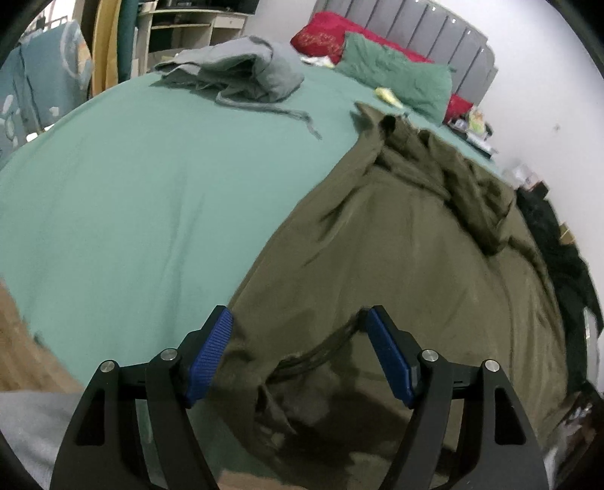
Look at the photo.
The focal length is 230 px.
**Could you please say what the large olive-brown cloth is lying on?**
The olive-brown cloth is lying on the bed.

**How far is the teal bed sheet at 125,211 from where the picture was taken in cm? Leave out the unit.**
15.5

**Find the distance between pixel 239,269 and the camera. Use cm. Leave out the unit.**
15.8

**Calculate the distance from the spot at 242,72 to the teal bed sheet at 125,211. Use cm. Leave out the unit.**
33.6

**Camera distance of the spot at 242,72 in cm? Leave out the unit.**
32.4

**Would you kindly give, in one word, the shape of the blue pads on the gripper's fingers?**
Rectangular

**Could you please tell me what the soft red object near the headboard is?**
It appears to be a red pillow.

